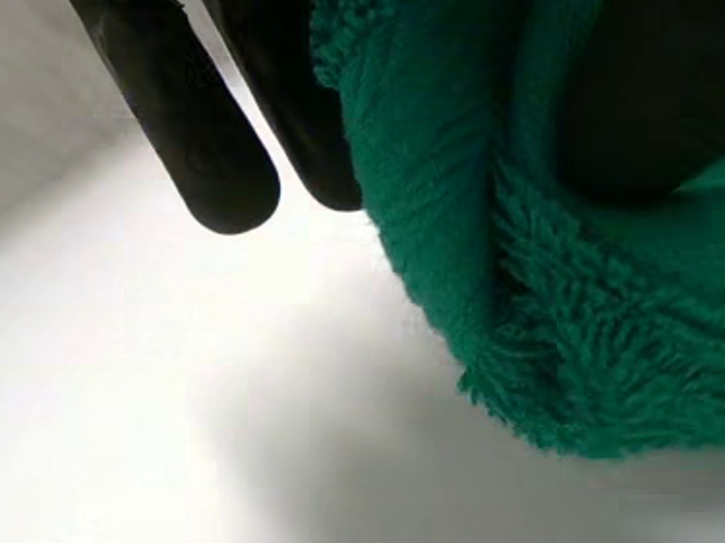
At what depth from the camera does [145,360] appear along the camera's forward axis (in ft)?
1.13

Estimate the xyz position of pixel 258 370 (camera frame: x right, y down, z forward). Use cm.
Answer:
(-3.8, 3.6, 28.6)

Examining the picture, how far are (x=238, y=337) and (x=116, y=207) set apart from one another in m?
0.35

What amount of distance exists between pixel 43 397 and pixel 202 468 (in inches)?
6.02

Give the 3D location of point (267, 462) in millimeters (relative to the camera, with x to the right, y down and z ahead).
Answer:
(-28, 58, 241)

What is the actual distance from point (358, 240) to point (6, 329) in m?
0.30

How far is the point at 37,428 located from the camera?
34.9 centimetres

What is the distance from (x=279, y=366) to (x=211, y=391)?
0.098ft

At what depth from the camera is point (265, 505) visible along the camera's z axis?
22.6cm

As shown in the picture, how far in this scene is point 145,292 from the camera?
0.42 meters

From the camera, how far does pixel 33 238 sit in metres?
0.62

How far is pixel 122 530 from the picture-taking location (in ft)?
0.82

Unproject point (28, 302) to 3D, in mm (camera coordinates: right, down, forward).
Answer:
(-228, 20, 545)

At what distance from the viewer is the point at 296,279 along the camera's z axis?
32.7 cm

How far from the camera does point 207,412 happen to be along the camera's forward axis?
0.923ft

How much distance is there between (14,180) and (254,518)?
0.47 meters

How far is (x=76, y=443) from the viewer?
1.035 feet
